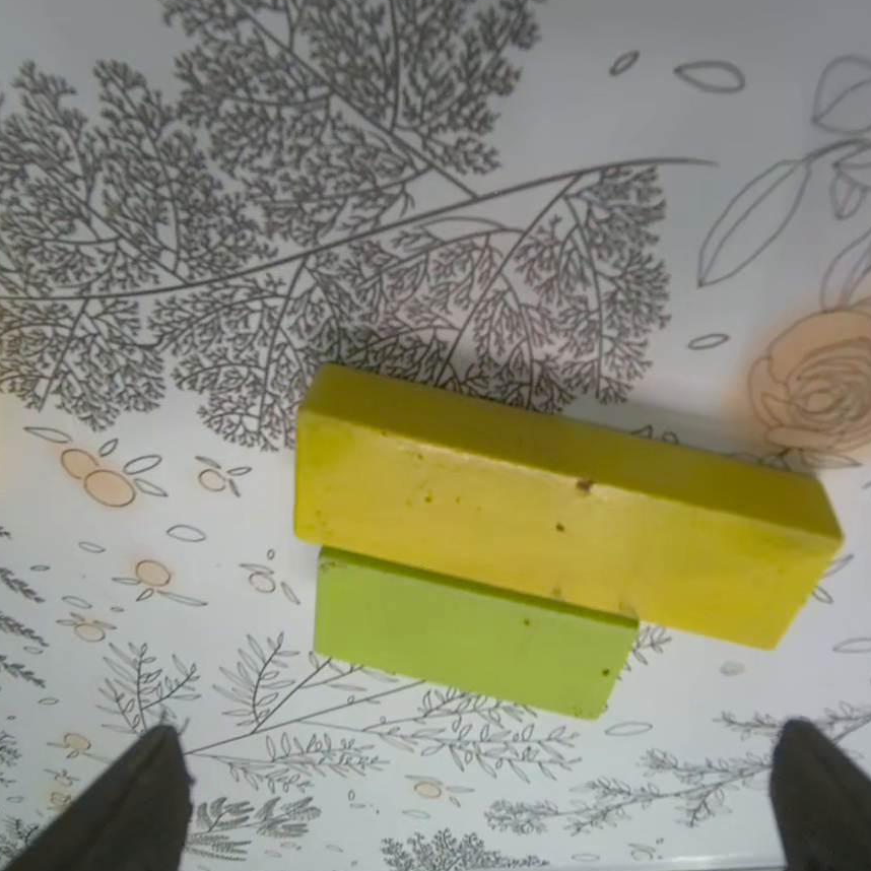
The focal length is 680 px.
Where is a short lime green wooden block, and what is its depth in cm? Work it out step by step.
Pixel: (410, 622)
Edge pixels: (317, 600), (619, 672)
Apparent size = √((619 − 317)² + (672 − 600)²) = 310 px
Actual size ≈ 5.9 cm
Distance from the camera = focal length × actual size / apparent size = 680 × 5.9 / 310 = 12.9 cm
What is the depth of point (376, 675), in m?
0.166
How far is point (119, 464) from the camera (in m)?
0.140
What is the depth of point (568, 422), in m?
0.116
